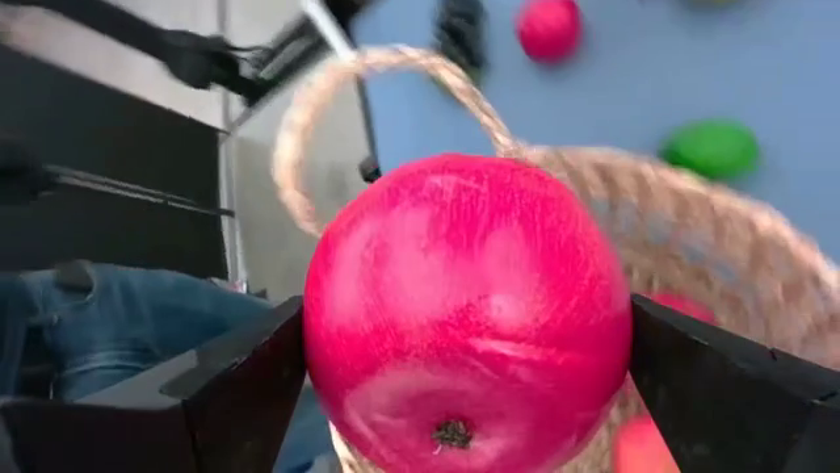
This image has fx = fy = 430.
With zero at the image's left edge, would a horizontal ruler reading at the red apple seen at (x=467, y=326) exceed one at the green lime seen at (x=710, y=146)?
no
Suppose a half-photo thumbnail must exclude the green lime. Which half, left or right, should it show?
left
Cropping away the upper part of the picture bit by bit, which of the green lime or the red apple is the last to remain?
the red apple
If both were identical tools, which would look larger to this wrist camera, the red apple or the green lime?
the red apple
